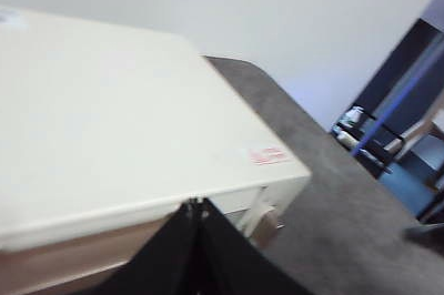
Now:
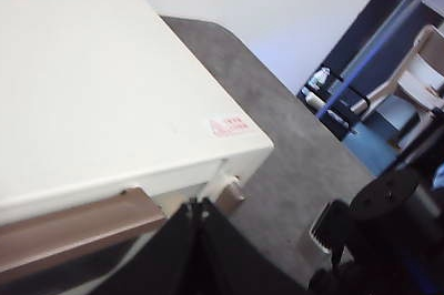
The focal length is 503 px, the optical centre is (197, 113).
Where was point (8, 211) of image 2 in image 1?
[69, 227]
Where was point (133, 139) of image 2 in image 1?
[179, 165]
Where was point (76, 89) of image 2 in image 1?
[125, 119]
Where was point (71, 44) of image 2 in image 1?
[120, 79]
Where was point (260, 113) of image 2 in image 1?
[293, 149]
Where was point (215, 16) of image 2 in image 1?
[248, 55]
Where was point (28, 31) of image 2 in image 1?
[82, 66]
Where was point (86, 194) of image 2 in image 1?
[137, 215]
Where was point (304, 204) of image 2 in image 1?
[340, 240]
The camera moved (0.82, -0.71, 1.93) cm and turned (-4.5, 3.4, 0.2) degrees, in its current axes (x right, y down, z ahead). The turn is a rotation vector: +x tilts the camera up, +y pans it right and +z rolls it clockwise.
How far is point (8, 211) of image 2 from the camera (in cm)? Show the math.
Match in image 1: (69, 227)
Lens distortion: small
Corrected for the turn = (69, 227) rotated by (4.5, -3.4, -0.2) degrees = (39, 188)
Shift in x = 39 - 8 = 31 px
Pixels from centre = 39 - 197 = -158 px
Depth = (focal length * move right - pixels from centre * move ahead) / shift = (503 * 0.82 - (-158) * 1.93) / 31 = (412.46 - (-304.94)) / 31 = 717.4 / 31 = 23.1 cm
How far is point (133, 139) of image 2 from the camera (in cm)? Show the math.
Match in image 1: (179, 165)
Lens distortion: small
Corrected for the turn = (179, 165) rotated by (4.5, -3.4, -0.2) degrees = (149, 126)
Shift in x = 149 - 133 = 16 px
Pixels from centre = 149 - 197 = -48 px
Depth = (focal length * move right - pixels from centre * move ahead) / shift = (503 * 0.82 - (-48) * 1.93) / 16 = (412.46 - (-92.64)) / 16 = 505.1 / 16 = 31.6 cm
